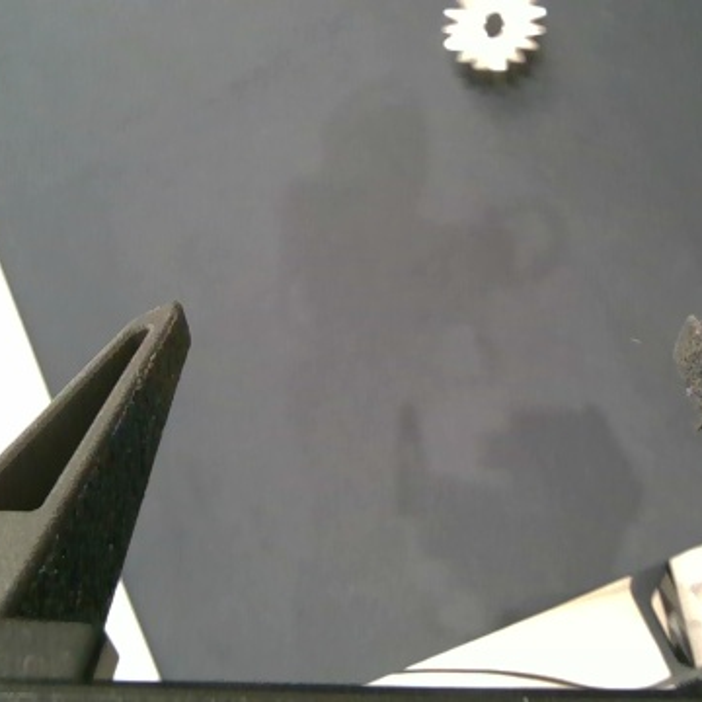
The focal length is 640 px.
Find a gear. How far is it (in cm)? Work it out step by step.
Pixel: (494, 30)
Endpoints: (449, 37), (537, 37)
Apparent size = 537 − 449 = 88 px
Actual size ≈ 4.8 cm
Depth = focal length × actual size / apparent size = 640 × 4.8 / 88 = 34.9 cm
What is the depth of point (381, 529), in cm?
37.8
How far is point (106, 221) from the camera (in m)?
0.424
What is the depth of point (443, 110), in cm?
38.3
